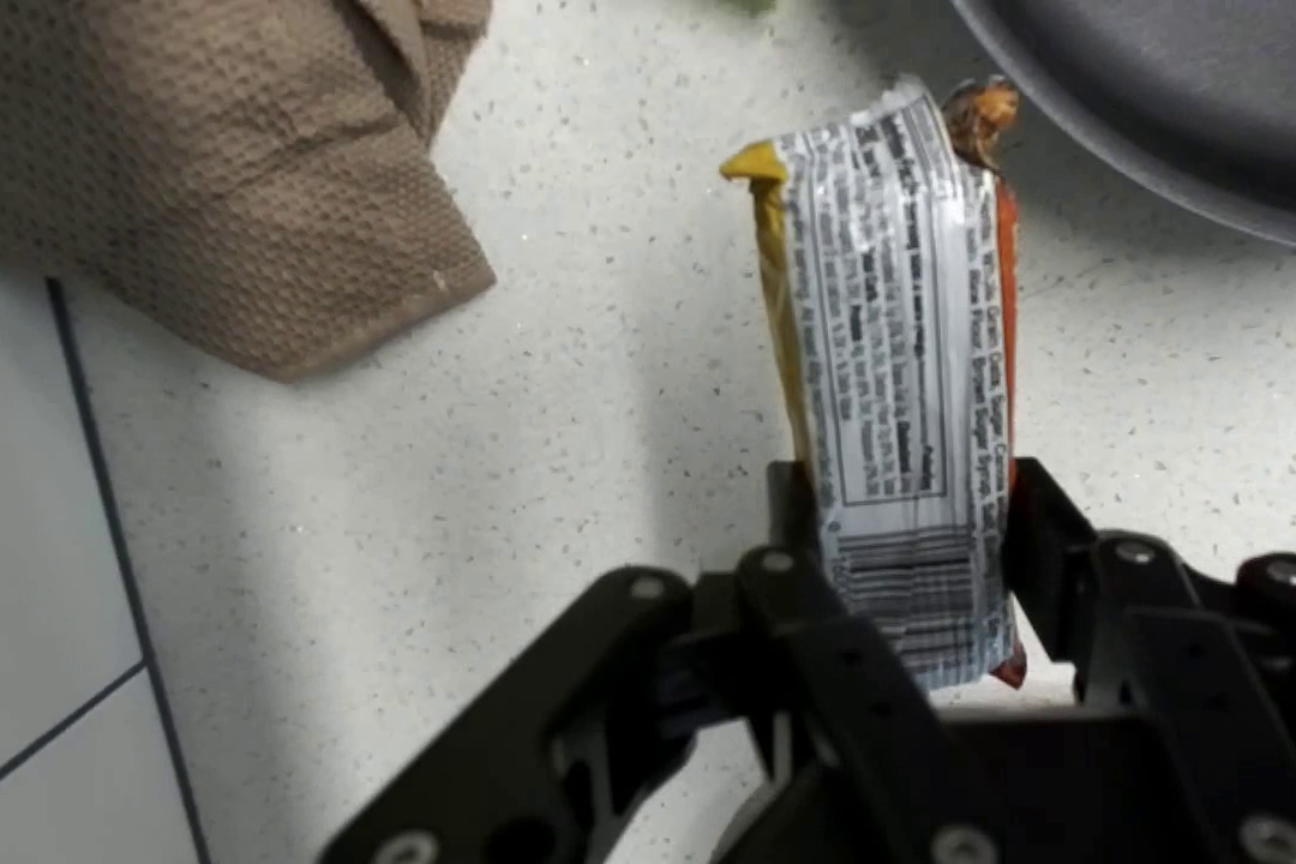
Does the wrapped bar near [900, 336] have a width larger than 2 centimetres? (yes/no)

yes

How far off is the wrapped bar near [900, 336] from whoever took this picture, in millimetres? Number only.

145

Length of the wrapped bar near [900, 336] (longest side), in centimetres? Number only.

10.3

